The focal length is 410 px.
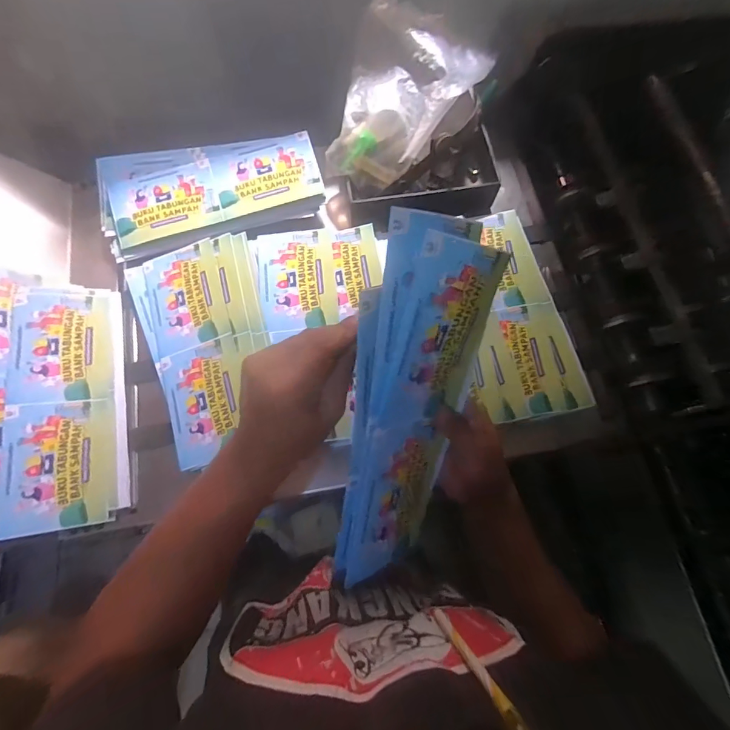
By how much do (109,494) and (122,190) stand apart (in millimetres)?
434

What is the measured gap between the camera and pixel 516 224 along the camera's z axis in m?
0.632

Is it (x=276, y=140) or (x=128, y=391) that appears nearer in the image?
(x=128, y=391)

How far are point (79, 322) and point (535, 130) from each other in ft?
2.572

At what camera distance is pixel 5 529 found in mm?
466

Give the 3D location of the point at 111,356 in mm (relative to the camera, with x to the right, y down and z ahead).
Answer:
(-353, -11, 574)

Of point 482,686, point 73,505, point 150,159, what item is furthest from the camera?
point 150,159

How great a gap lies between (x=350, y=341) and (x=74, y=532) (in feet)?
1.544

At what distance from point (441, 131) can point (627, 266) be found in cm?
33.2

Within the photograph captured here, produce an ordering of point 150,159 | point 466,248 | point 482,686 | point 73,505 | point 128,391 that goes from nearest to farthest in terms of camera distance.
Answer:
point 482,686 < point 466,248 < point 73,505 < point 128,391 < point 150,159

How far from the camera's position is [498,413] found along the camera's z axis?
54.8 cm

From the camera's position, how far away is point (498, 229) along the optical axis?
62.1cm

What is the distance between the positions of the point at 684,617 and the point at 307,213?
0.808 meters

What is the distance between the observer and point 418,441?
0.377 metres

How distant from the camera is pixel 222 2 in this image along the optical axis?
600mm

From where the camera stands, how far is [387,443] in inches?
13.66

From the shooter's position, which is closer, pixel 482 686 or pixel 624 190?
pixel 482 686

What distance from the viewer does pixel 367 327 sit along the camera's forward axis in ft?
0.977

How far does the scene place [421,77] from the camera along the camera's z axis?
0.591 m

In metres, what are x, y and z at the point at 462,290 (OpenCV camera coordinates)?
(0.077, -0.059, 0.325)

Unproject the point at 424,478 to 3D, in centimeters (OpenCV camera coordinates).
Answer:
(5.8, 11.2, 40.5)

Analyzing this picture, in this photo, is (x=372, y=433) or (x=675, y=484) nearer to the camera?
(x=372, y=433)

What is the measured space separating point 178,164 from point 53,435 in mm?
420
